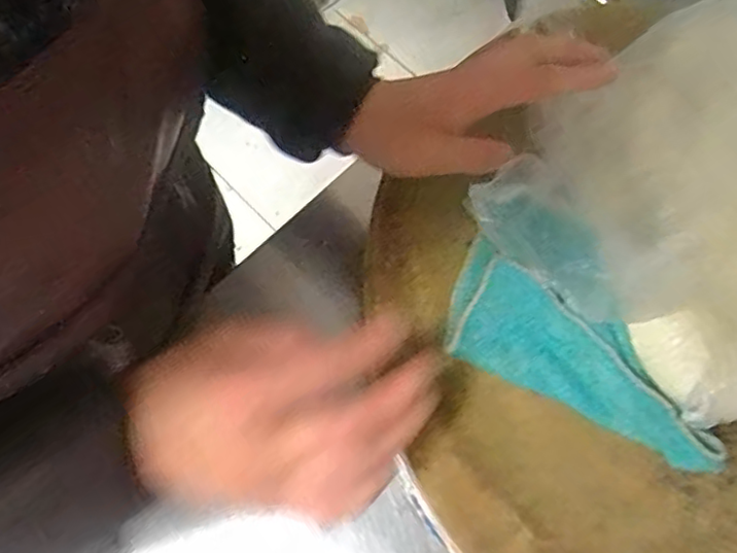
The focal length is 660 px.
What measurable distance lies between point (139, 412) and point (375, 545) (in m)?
0.23

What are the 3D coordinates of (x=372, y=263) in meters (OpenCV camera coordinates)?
(0.002, -0.012, 0.435)

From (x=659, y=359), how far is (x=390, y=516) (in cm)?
21.8

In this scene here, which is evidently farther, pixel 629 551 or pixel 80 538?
pixel 629 551

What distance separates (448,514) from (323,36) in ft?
0.94

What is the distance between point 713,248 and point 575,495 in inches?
6.26

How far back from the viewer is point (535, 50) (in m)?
0.38

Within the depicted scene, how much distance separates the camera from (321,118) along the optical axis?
403mm

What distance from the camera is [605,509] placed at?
399 millimetres

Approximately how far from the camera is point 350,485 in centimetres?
33.2

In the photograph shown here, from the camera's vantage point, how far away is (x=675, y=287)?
1.185 feet

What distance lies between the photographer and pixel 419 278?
1.416 ft

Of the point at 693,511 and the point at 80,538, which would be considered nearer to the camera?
the point at 80,538

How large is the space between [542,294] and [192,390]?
20.9cm

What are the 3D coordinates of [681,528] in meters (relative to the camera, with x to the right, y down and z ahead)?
(0.174, 0.135, 0.398)

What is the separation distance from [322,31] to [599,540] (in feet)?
1.09

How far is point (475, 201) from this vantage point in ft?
1.37

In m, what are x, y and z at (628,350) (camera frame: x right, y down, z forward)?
(0.149, 0.039, 0.391)

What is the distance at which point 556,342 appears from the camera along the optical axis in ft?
1.33

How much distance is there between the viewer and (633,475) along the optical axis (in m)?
0.40
